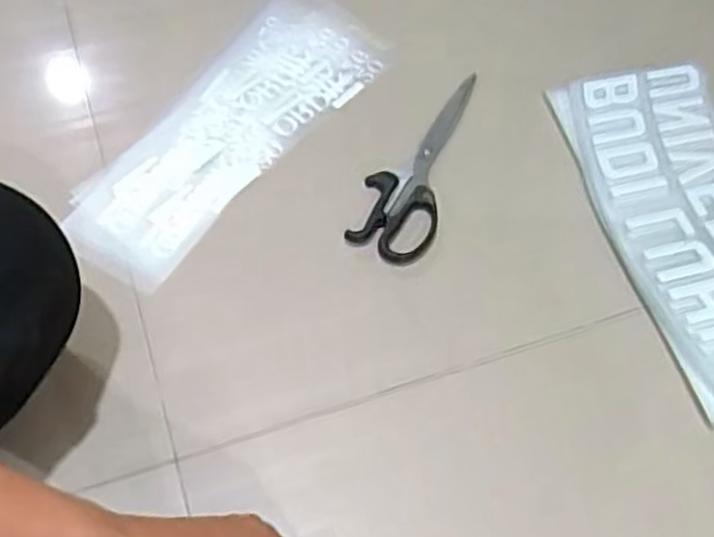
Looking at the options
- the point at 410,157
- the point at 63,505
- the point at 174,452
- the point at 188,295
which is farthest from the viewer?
the point at 410,157

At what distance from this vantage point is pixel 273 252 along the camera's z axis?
22.38 inches

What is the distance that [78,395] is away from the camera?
0.523 m

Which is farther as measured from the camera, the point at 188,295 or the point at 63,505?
the point at 188,295

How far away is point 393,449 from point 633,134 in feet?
1.062

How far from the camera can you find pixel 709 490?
0.501m

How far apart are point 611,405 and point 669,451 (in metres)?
0.047

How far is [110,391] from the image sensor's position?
50.9 cm

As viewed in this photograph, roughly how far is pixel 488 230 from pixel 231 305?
0.206 m

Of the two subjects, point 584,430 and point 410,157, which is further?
point 410,157

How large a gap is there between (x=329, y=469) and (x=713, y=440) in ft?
0.848

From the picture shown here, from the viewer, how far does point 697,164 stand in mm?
607

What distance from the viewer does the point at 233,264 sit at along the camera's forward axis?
56.5 centimetres

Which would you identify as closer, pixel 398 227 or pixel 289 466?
pixel 289 466

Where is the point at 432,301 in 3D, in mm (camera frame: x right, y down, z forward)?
(56, 24, 559)

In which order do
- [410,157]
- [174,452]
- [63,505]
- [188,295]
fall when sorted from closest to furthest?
[63,505], [174,452], [188,295], [410,157]

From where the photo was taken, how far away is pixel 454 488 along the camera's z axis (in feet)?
1.636

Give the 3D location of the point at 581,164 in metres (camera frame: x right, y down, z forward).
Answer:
(0.183, -0.085, 0.623)

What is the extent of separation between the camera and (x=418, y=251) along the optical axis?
0.572 meters

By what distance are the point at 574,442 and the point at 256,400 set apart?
8.52 inches

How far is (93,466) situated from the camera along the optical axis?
48.3 cm

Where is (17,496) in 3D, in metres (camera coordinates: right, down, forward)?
(-0.146, 0.098, 0.328)

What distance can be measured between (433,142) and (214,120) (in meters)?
0.181
